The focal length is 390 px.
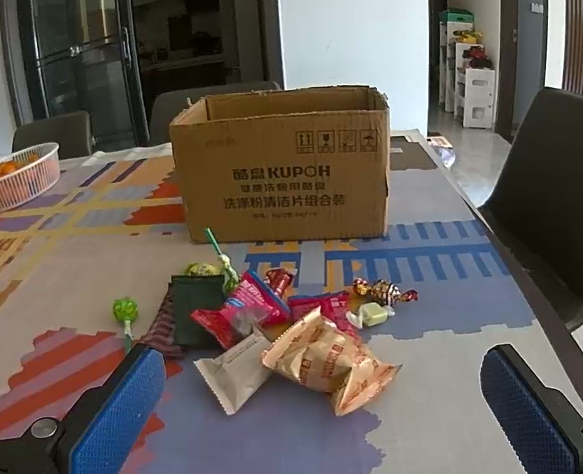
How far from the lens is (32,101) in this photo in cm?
174.7

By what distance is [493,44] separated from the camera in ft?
9.783

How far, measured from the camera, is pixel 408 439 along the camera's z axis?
221 mm

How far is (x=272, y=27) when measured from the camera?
138.8cm

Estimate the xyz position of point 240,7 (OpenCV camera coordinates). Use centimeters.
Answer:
(-25.0, -103.8, 152.8)

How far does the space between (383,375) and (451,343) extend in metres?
0.074

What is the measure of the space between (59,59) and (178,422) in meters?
2.125

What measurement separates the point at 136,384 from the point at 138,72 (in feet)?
6.261

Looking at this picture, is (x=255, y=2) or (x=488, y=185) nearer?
(x=255, y=2)

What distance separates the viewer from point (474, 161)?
263.7 centimetres

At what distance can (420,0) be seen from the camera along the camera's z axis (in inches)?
49.67

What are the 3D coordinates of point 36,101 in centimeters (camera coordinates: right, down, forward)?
(-146.7, -75.1, 175.0)

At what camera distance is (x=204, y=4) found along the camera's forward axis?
3.245 m

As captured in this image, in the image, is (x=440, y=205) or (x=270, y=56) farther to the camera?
(x=270, y=56)

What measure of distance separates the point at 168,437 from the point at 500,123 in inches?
151.44

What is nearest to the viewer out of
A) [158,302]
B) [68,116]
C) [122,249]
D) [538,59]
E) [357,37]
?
[158,302]

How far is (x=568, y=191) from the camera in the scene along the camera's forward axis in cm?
63.0

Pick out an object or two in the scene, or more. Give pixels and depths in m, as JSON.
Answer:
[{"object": "white packet", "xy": [233, 367], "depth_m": 0.264}, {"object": "orange-tan packet", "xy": [326, 357], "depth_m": 0.243}]
